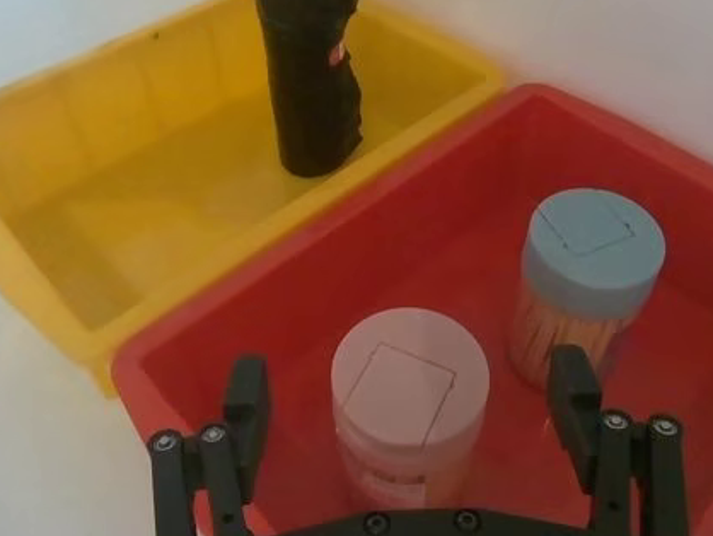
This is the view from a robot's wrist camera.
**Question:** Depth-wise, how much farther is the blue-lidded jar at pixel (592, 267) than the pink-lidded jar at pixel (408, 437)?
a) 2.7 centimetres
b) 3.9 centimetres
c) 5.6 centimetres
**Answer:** b

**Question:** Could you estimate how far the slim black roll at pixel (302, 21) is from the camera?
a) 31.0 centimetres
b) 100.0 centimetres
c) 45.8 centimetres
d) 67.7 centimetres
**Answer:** a

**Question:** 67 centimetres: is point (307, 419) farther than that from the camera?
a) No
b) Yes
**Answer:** a

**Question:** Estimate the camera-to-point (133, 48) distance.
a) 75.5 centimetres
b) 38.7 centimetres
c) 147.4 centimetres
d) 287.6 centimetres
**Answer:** b

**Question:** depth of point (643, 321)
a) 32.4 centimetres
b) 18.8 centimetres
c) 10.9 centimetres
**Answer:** a

